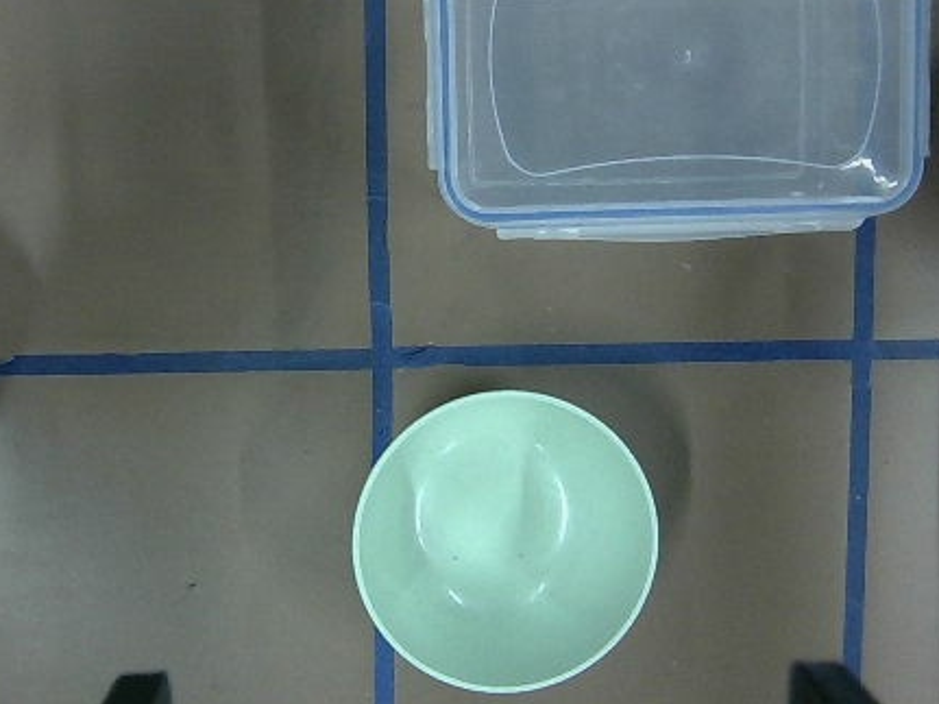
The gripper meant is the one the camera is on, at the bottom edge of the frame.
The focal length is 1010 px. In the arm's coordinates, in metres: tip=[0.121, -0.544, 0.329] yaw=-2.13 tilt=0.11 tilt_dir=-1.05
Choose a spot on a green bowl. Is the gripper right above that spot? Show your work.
Green bowl: at (504, 541)
Where the gripper would land: (398, 448)
Gap right in the image ≈ 0.052 m
Gap up in the image ≈ -0.053 m
Image right, in the arm's axes = (cos(yaw), sin(yaw)) = (cos(-2.13), sin(-2.13)) = (-0.531, -0.848)
Image up, in the arm's axes = (-sin(yaw), cos(yaw)) = (0.848, -0.531)
Move = gap right × image right + gap up × image up = 0.052 × (-0.531, -0.848) + (-0.053) × (0.848, -0.531) = (-0.073, -0.016) m
Goal = tip + move = (0.121, -0.544) + (-0.073, -0.016) = (0.048, -0.560) m
Distance to move = √((-0.073)² + (-0.016)²) = 0.075 m
Lined up (within 0.02 m)? 0.075 ≥ 0.02, so no
